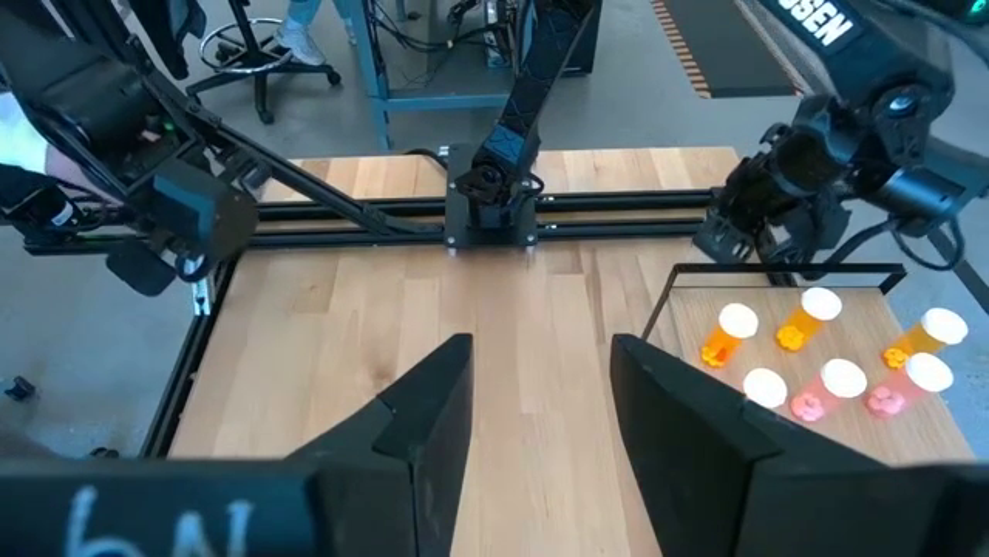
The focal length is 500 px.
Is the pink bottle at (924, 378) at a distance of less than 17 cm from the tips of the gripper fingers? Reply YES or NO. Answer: NO
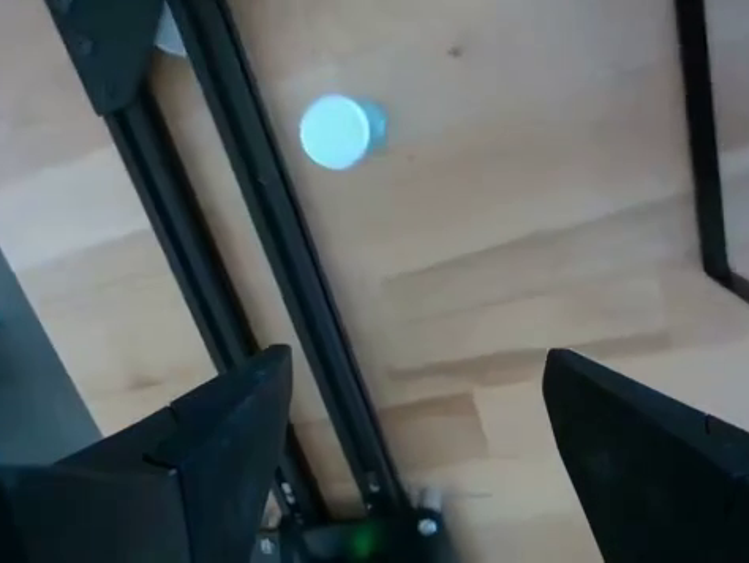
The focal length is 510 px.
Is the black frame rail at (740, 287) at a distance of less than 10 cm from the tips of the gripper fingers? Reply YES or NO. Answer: NO
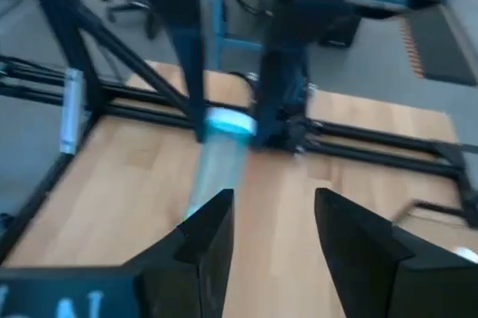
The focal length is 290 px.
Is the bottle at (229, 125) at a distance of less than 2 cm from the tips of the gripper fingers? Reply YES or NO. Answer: NO
